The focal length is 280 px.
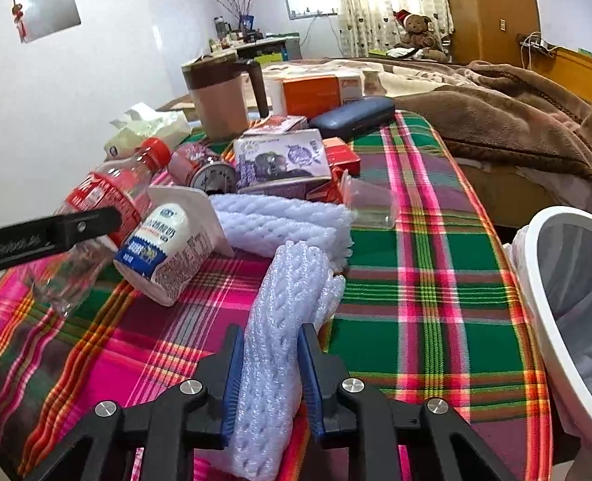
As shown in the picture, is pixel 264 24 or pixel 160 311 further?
pixel 264 24

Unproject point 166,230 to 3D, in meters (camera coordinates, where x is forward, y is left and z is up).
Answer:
(0.153, 0.075, 0.007)

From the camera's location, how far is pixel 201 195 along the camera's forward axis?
15.8 cm

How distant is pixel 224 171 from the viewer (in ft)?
0.73

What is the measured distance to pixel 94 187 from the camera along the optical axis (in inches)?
6.12

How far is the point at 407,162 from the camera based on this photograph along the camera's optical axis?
270mm

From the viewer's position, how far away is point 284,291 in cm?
12.4

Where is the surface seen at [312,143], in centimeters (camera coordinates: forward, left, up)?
(21.3, -1.4, 7.6)

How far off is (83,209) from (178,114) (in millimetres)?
333

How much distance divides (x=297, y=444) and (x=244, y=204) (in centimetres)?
14.8

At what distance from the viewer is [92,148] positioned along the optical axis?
118.3 cm

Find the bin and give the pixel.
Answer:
(585,326)

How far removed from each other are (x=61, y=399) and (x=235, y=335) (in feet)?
0.46

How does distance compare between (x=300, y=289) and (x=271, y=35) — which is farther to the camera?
(x=271, y=35)

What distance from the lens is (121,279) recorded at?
0.20 metres

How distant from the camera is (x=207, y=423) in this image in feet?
0.20

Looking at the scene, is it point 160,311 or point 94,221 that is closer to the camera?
point 94,221

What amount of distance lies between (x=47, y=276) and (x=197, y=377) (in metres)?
0.15
